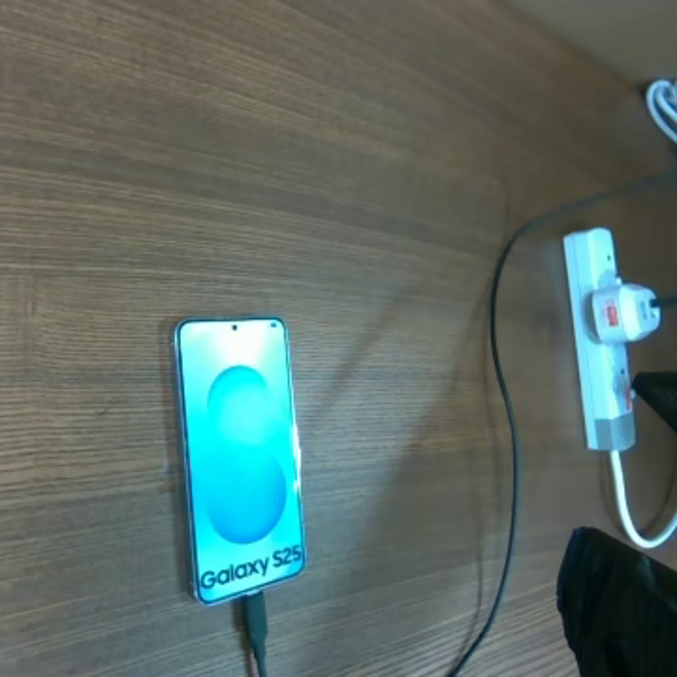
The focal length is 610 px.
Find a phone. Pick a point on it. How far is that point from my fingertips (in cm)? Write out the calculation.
Where the fingertips would meet: pixel (269, 556), depth ≈ 9.5 cm
Phone: pixel (230, 348), depth ≈ 32.5 cm
Ahead = object depth − fingertip depth = 32.5 − 9.5 = 23.0 cm
Right of the fingertips ≈ -2.3 cm
Down from the fingertips ≈ -2.9 cm
Straight-line distance = √(ahead² + right² + down²) = √(23.0² + (-2.3)² + (-2.9)²) = 23.3 cm
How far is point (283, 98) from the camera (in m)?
0.373
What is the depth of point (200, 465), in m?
0.310
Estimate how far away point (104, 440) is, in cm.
28.9
